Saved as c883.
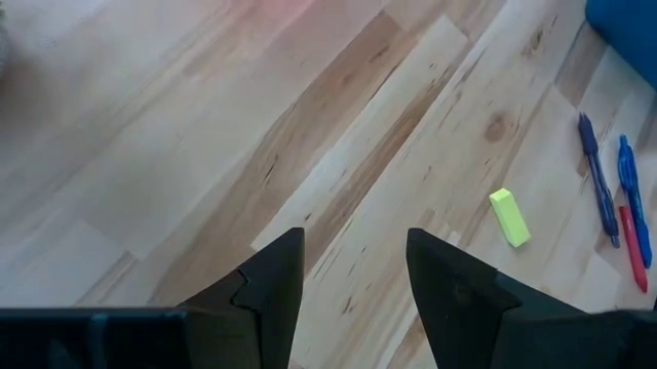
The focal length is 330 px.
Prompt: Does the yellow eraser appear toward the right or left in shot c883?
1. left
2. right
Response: 2

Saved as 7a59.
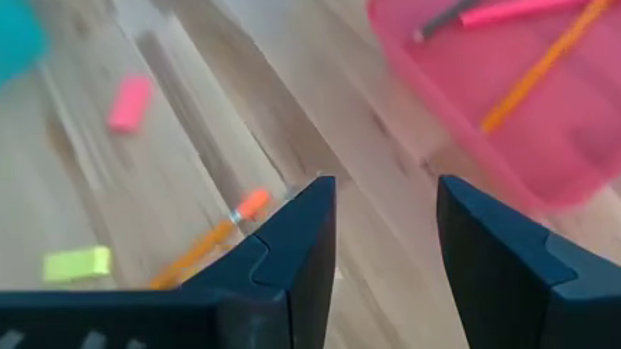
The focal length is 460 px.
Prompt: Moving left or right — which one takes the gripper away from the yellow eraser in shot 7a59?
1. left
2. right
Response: 2

